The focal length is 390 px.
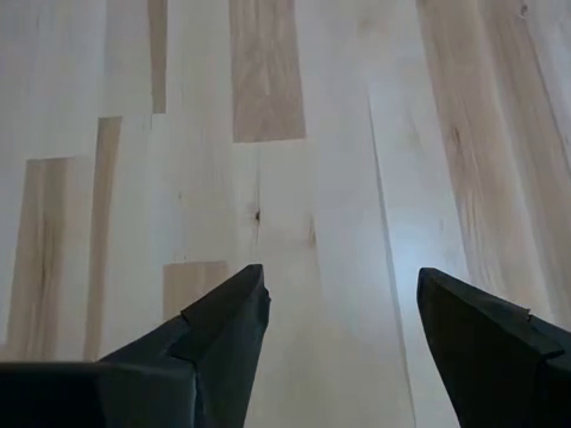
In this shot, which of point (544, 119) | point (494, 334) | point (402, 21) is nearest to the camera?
point (494, 334)

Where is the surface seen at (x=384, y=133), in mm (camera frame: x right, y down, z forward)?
(64, -52, 244)

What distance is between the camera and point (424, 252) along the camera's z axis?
22.2cm

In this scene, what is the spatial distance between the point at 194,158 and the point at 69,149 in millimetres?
80

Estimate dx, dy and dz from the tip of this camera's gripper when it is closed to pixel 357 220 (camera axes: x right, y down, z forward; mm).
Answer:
(26, -16, 121)

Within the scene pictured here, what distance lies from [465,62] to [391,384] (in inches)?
8.40

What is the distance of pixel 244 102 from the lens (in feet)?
0.84

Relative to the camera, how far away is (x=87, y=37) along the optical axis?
0.28 meters

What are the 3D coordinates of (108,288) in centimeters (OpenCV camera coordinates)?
(-10.1, 4.3, 22.6)

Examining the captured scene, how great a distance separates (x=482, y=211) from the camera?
8.91 inches

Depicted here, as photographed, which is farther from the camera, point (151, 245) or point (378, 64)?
point (378, 64)

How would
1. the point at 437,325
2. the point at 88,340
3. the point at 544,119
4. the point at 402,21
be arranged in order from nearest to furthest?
the point at 437,325 < the point at 88,340 < the point at 544,119 < the point at 402,21

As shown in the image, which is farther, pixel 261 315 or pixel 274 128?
pixel 274 128

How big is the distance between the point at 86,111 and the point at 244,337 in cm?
23.2

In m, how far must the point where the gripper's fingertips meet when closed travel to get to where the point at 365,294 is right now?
0.12

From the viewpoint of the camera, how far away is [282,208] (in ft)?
0.77

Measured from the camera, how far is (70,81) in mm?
267

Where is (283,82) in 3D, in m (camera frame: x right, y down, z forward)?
(-0.001, -0.088, 0.258)

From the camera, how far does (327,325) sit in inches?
8.41

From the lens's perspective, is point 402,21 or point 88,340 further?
point 402,21

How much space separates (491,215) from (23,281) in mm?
279

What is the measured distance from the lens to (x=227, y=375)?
3.00 inches

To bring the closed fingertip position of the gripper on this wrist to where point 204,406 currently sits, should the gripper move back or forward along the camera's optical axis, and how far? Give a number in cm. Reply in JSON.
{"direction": "back", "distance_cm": 4.3}

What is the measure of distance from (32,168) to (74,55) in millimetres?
84

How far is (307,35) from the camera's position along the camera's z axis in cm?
26.8

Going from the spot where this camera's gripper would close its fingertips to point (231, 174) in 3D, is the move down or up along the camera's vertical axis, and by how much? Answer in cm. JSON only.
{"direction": "up", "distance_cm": 4.4}

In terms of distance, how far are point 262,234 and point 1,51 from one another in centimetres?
22.4
